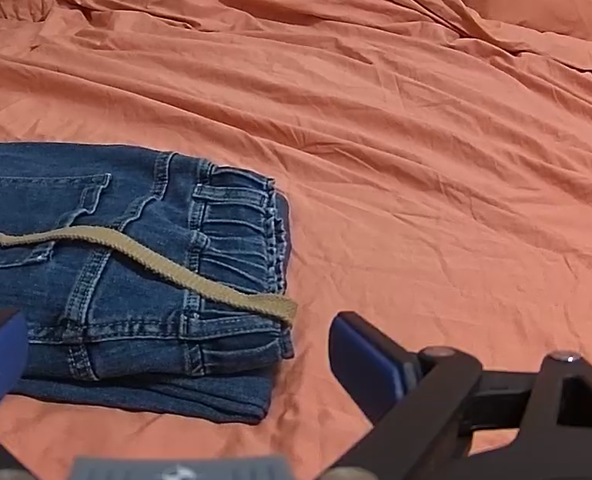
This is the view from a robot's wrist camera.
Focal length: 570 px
[INFO] real distance pixel (570, 88) to pixel (376, 182): 0.55 m
[INFO] distance from camera to pixel (309, 269): 0.43 m
[INFO] distant one of pixel (268, 418), pixel (235, 208): pixel (235, 208)
[INFO] distance from camera to pixel (319, 246): 0.46 m
[INFO] pixel (374, 46) depth (from camera): 0.91 m
[INFO] pixel (376, 182)-to-pixel (570, 88) depth gap: 0.33 m
